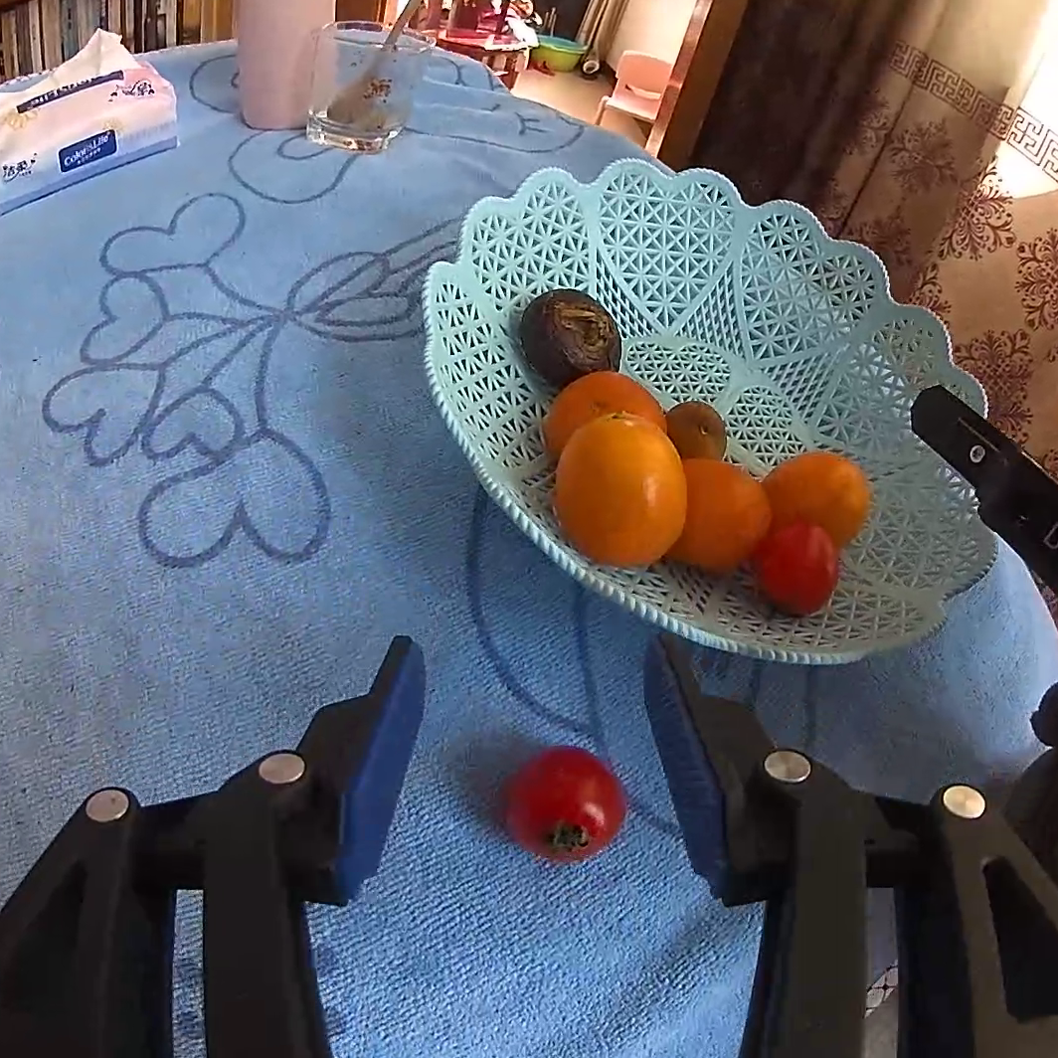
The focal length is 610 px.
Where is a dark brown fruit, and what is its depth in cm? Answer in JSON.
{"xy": [570, 338], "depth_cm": 20.4}
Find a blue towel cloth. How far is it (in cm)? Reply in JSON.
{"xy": [155, 508], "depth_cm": 16.1}
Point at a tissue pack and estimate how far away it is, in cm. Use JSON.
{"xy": [100, 113], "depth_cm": 23.1}
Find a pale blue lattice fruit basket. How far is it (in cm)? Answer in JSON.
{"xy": [736, 306], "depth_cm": 25.7}
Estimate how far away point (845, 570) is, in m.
0.190
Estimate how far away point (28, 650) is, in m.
0.125
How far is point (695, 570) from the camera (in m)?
0.189
